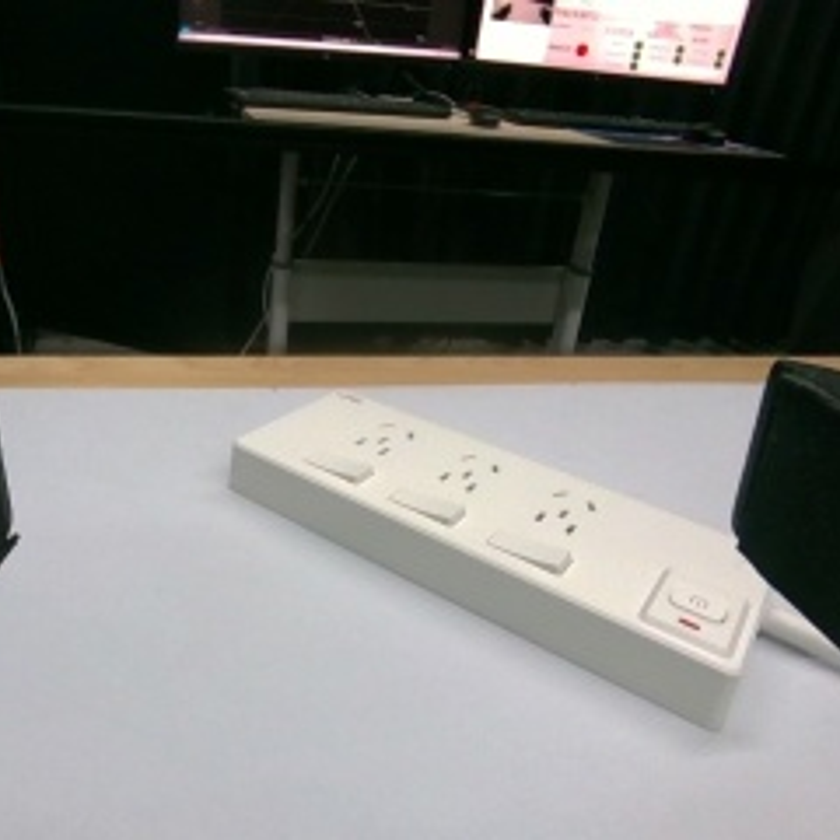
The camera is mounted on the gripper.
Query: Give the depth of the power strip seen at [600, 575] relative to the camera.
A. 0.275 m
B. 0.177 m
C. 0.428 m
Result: A.
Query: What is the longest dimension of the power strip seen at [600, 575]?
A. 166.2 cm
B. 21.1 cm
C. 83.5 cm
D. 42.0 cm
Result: B.
